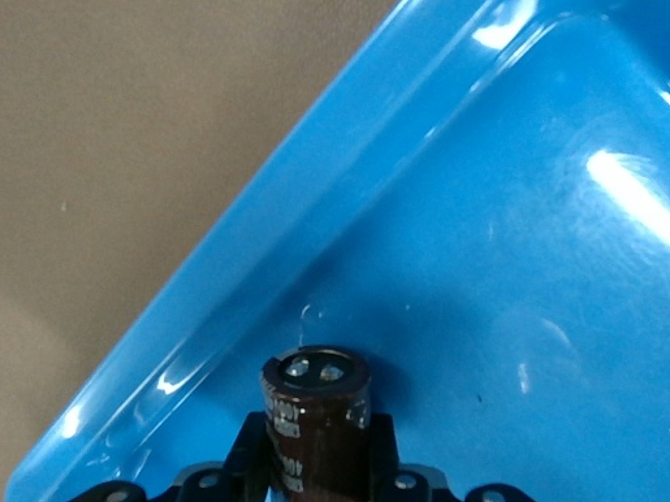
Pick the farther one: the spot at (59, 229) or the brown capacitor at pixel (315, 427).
spot at (59, 229)

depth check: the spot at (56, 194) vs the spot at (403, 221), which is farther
spot at (56, 194)

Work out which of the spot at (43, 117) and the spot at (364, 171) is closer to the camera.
spot at (364, 171)

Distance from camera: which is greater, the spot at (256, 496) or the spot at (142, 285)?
spot at (142, 285)

